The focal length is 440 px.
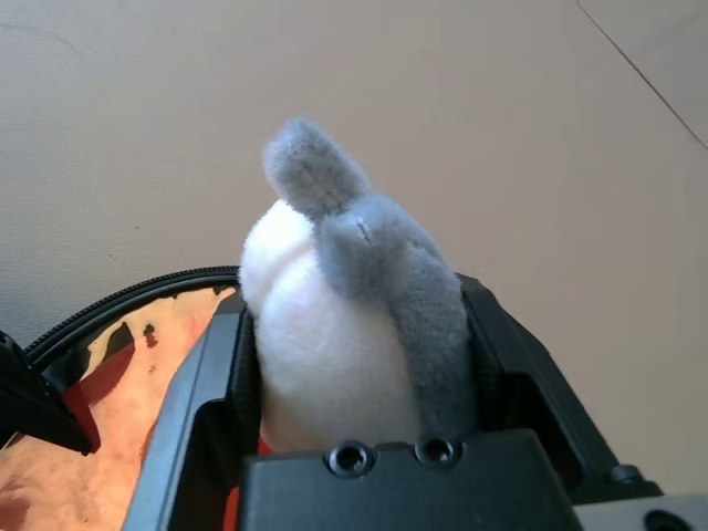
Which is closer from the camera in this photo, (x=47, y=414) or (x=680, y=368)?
(x=47, y=414)

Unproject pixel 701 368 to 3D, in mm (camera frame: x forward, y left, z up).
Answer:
(228, -187, -55)

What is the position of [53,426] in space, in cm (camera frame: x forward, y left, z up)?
(15.1, 10.3, -5.6)

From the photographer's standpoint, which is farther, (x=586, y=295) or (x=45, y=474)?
(x=586, y=295)

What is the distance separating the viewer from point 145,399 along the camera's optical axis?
167mm

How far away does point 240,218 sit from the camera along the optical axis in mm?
203

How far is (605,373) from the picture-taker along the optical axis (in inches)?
8.51

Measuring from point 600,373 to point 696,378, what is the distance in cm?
5.8

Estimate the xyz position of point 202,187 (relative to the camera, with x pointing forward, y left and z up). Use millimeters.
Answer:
(203, 68, 36)

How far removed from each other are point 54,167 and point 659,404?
313mm

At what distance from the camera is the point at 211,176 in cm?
20.5

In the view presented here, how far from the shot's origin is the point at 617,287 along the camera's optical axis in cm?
23.0

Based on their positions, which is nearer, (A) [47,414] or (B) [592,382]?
(A) [47,414]

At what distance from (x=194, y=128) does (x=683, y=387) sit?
0.918 feet

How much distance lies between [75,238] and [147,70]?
0.09 m

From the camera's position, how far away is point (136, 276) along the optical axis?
0.19m

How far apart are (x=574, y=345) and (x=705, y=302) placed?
0.294 ft

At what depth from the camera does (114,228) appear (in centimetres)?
19.2

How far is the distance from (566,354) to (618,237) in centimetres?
7.6

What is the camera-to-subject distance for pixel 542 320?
0.22 m

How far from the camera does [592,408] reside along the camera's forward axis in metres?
0.21
